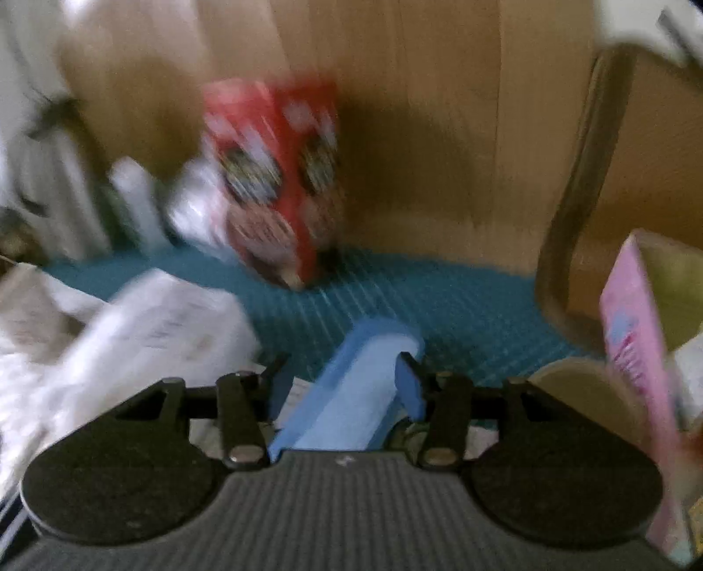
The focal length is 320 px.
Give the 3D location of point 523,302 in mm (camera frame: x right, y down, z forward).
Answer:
(158, 19, 253)

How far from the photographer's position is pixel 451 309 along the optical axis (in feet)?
0.84

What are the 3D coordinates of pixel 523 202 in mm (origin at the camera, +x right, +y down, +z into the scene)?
(188, -82, 296)

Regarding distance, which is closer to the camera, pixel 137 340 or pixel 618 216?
pixel 137 340

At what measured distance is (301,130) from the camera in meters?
0.25

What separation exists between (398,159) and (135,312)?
0.930 ft

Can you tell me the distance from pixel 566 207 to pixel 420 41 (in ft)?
0.71

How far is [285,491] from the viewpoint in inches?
1.80

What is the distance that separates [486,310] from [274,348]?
0.568 feet

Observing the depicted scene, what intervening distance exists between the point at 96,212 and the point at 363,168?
410 mm

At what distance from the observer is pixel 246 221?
284 millimetres

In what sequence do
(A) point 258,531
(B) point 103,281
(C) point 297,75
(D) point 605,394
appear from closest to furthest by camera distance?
(A) point 258,531, (D) point 605,394, (C) point 297,75, (B) point 103,281

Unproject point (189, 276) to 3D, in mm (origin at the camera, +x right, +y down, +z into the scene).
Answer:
(-168, -4, 324)

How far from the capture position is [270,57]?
0.939 feet

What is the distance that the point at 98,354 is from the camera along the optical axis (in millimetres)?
161

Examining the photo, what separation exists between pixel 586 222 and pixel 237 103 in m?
0.34

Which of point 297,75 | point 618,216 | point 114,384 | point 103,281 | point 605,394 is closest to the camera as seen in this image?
point 605,394

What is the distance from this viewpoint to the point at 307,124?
0.25 m

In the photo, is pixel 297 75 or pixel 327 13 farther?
pixel 297 75

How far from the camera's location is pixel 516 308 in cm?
24.9

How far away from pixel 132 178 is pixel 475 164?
16.22 inches

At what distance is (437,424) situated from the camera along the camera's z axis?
6.6 cm

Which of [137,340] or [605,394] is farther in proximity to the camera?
[137,340]
